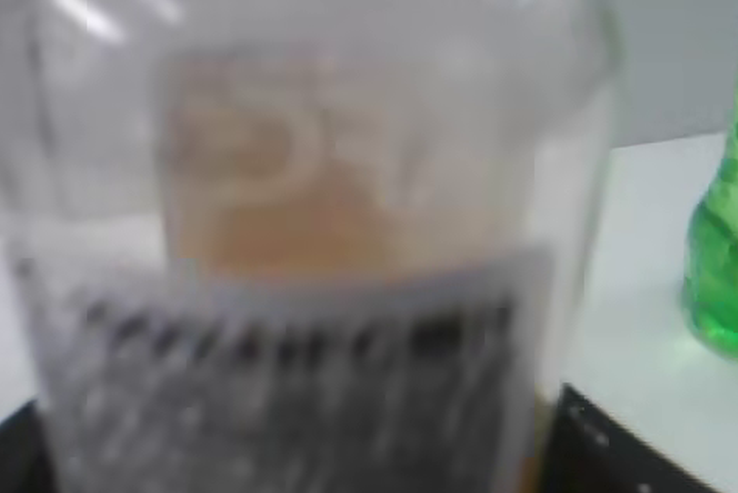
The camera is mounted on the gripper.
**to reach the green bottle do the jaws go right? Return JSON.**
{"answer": true}

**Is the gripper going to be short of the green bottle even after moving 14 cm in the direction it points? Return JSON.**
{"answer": false}

